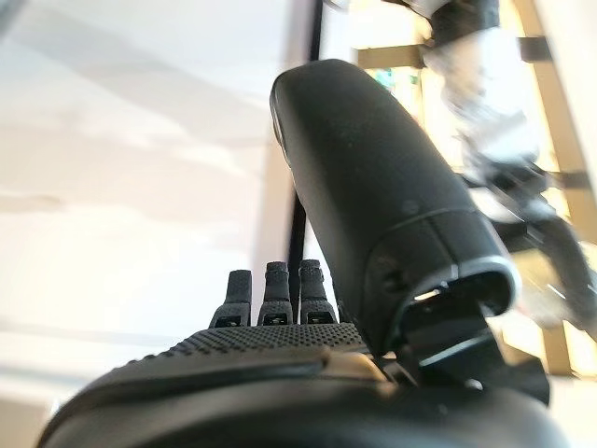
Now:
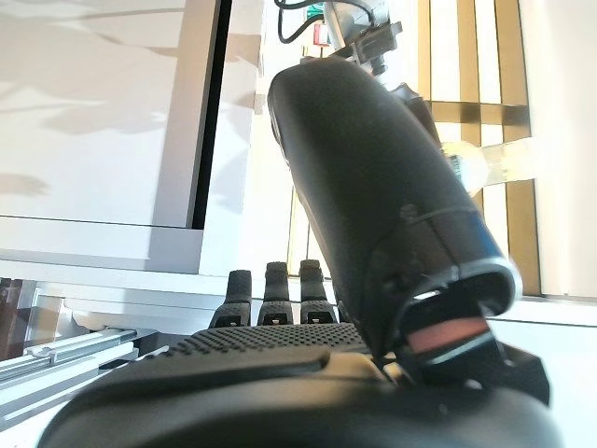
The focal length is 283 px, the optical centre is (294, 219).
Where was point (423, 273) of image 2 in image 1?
on the gripper
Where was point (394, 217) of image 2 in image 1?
on the gripper
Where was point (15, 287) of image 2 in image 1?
hidden
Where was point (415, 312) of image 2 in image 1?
on the gripper
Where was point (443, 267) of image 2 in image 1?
on the gripper
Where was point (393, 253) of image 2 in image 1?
on the gripper
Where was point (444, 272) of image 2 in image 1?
on the gripper
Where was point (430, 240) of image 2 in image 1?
on the gripper
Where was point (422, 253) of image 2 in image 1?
on the gripper
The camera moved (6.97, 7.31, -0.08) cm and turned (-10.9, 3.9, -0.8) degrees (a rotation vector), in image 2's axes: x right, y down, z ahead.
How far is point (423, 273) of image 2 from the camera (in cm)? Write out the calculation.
Same point in image 1: it moves with the camera, so can't triangulate
Depth ≈ 4.7 cm
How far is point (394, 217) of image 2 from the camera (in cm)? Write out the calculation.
Same point in image 1: it moves with the camera, so can't triangulate
Depth ≈ 5.2 cm
